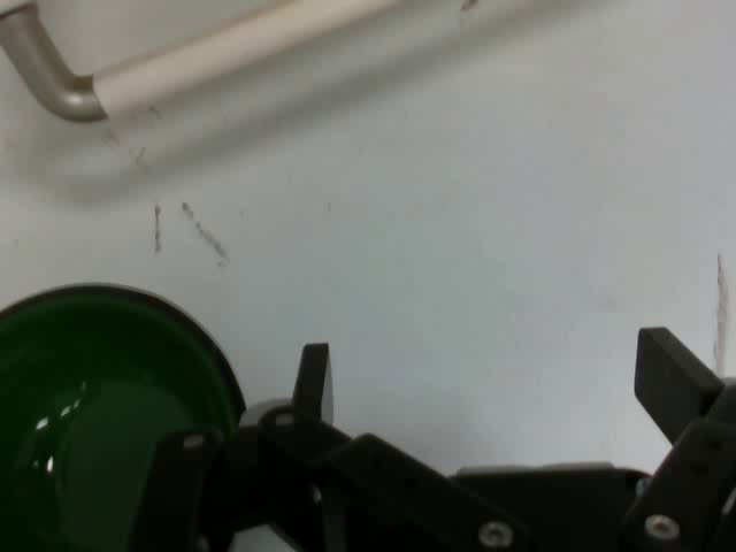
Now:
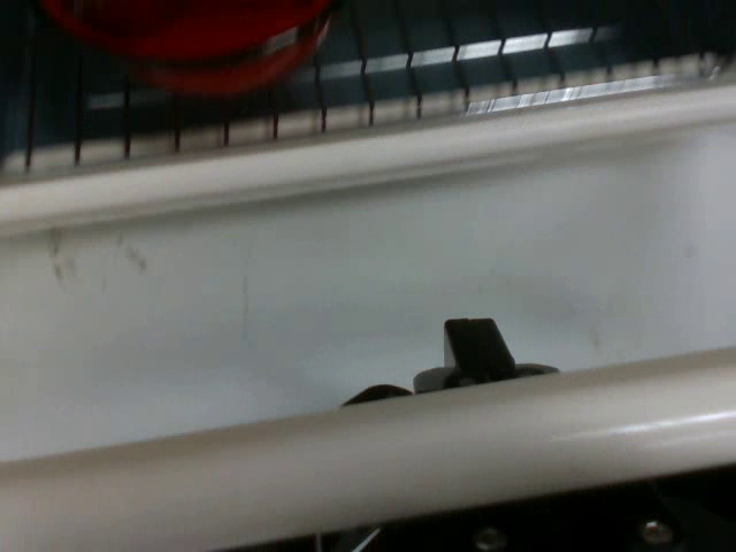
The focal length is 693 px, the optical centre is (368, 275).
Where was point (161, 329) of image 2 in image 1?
out of view
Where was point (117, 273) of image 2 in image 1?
out of view
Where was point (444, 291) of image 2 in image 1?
out of view
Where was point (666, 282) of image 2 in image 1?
out of view
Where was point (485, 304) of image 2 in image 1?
out of view
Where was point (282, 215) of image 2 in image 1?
out of view
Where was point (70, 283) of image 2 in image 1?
out of view
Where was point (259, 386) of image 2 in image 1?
out of view
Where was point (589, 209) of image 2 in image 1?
out of view
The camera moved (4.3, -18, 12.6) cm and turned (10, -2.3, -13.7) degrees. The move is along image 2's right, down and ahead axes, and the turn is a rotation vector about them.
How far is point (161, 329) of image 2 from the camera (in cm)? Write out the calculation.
In image 1: out of view, so can't triangulate
Depth by eye ≈ 32.9 cm
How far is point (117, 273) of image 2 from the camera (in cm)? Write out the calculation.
In image 1: out of view, so can't triangulate
Depth by eye ≈ 33.7 cm
